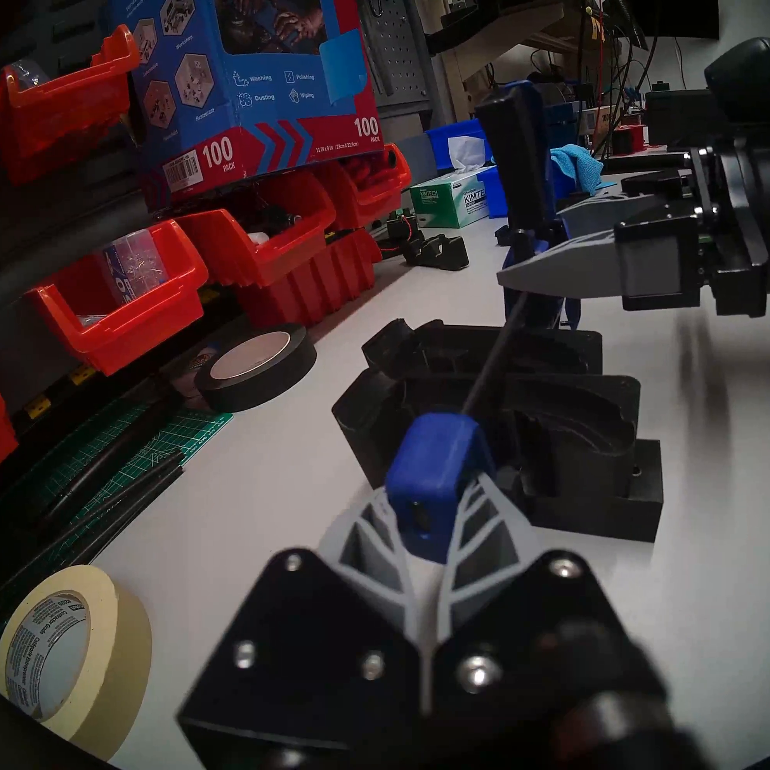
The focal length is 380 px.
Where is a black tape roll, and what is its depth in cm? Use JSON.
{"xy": [259, 367], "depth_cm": 30.7}
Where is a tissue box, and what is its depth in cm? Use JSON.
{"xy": [256, 86], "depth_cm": 23.6}
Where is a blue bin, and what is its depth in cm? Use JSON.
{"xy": [435, 140], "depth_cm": 69.3}
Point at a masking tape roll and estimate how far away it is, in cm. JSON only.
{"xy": [104, 626], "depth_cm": 13.2}
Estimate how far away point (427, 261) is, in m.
0.48
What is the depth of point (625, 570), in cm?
13.3
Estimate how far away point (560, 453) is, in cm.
13.4
